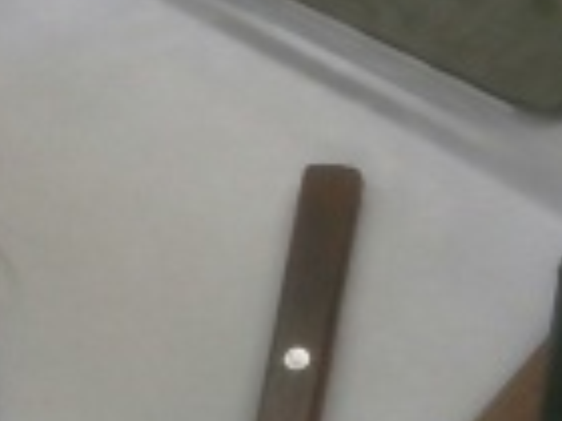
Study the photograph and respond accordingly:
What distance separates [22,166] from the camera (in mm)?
257

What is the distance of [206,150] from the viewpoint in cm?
25.8

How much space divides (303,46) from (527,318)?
11.5cm

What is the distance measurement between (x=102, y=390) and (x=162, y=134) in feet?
0.283

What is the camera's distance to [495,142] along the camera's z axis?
10.08 inches

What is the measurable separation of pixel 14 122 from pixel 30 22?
0.158ft

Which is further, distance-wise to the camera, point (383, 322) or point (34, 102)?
point (34, 102)

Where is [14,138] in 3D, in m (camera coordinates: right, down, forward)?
(-0.083, -0.022, 0.264)

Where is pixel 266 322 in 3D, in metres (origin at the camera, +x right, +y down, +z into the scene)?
(-0.004, 0.029, 0.221)

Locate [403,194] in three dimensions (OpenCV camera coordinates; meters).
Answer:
(0.033, -0.004, 0.246)

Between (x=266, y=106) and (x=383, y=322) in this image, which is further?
(x=266, y=106)

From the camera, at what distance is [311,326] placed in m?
0.210

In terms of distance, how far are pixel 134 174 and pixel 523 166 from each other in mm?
110

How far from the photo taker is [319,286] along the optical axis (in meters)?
0.217

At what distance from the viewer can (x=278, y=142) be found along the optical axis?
0.850 feet

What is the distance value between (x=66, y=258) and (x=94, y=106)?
5.9 cm

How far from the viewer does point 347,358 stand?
0.702 feet

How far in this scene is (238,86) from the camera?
27.5 centimetres

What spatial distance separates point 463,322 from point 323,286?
3.6cm

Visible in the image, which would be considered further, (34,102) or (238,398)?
(34,102)

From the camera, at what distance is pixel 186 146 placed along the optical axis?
26.0cm
